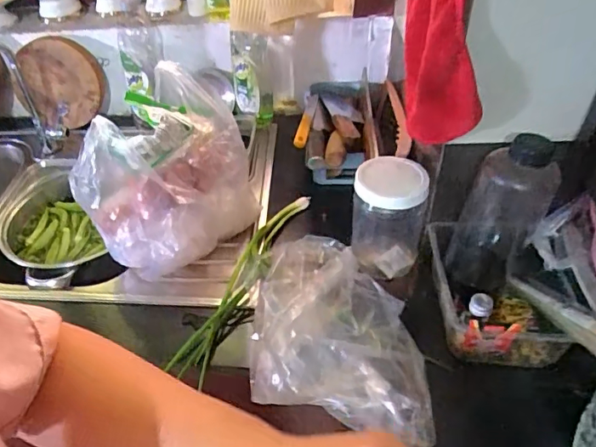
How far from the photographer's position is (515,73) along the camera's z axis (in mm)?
577

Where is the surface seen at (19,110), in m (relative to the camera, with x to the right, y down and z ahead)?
(-0.643, -0.260, 1.084)

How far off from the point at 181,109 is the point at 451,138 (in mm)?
416

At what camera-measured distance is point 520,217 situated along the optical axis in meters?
0.624

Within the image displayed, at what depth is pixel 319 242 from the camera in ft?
2.435

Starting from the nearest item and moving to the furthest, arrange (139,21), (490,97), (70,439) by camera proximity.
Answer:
(70,439) < (490,97) < (139,21)

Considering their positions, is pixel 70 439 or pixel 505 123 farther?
pixel 505 123

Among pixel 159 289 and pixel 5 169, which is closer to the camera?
pixel 159 289

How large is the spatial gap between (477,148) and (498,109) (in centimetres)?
5.0

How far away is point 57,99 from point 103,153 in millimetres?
513

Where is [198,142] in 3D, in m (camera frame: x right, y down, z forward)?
(-0.147, -0.119, 0.720)

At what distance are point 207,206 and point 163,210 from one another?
8.3cm

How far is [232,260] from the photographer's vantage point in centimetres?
78.3

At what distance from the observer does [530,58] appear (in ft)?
1.872

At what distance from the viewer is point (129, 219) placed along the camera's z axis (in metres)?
0.669

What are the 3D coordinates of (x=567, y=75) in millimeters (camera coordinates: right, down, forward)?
(282, -159, 573)

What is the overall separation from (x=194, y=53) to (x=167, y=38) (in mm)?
63

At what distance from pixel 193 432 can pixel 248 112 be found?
81.3 cm

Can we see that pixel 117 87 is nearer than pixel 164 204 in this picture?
No

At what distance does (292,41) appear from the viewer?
40.55 inches

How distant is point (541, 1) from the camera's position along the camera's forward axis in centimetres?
52.8

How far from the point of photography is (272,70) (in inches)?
39.07

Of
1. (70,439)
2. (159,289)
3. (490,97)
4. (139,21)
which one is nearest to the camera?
(70,439)
